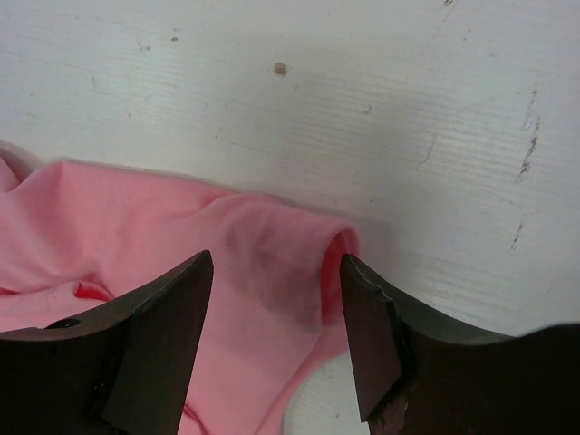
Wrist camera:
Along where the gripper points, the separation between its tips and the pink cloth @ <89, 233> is 4.4 centimeters.
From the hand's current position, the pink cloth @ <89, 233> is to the left.
